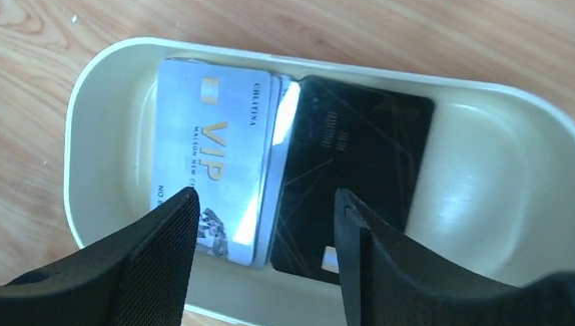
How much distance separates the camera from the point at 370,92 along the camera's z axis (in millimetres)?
171

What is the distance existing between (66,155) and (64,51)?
72 millimetres

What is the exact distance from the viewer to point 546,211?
0.521ft

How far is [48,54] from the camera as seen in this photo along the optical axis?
219 mm

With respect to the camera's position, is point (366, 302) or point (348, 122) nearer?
point (366, 302)

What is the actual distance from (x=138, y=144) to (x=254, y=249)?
76 millimetres

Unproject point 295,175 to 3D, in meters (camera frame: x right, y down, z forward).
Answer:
(0.003, 0.005, 0.187)

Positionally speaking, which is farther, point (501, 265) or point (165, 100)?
point (165, 100)

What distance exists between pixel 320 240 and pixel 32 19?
18.4 cm

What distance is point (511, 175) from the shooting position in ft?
0.553

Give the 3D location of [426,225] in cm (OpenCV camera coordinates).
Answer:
(5.8, 2.6, 18.1)

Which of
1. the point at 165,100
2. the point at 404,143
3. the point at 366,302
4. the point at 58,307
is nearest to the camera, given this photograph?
the point at 58,307

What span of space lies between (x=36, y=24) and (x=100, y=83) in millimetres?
76

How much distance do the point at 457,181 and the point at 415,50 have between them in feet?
0.181

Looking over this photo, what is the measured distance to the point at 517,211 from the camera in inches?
6.70

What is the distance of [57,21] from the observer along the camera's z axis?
214mm

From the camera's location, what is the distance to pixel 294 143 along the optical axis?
0.606 ft

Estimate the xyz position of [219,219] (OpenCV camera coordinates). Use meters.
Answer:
(-0.031, 0.025, 0.199)

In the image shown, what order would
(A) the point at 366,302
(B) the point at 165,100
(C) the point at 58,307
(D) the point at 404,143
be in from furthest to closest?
(B) the point at 165,100 → (D) the point at 404,143 → (A) the point at 366,302 → (C) the point at 58,307

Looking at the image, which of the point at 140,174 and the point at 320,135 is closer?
the point at 320,135

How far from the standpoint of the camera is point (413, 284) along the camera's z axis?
69 mm

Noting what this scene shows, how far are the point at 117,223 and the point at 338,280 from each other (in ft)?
0.343

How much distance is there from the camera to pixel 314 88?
178 mm
